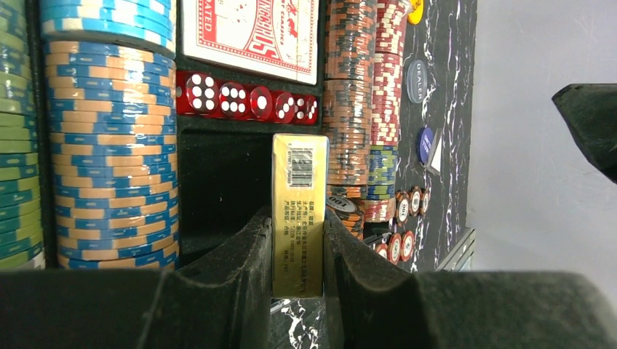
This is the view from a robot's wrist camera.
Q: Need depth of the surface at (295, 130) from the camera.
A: Roughly 19.2 centimeters.
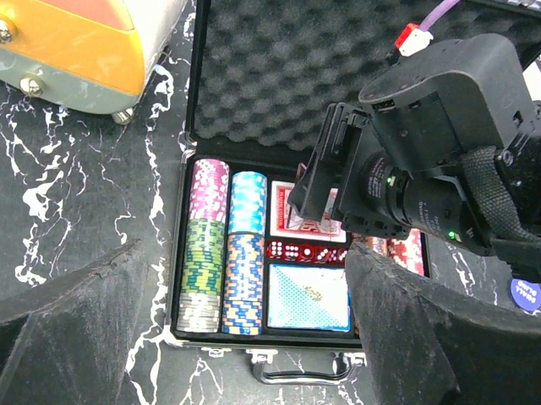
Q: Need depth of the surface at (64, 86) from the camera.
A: Roughly 35.2 centimeters.
